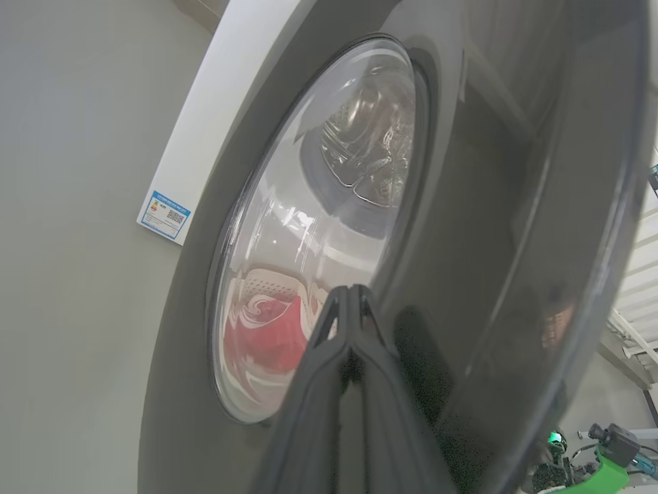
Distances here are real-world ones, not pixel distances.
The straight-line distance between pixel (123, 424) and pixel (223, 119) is 0.501 m.
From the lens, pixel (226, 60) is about 0.425 m away.
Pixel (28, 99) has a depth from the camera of 0.719 m.
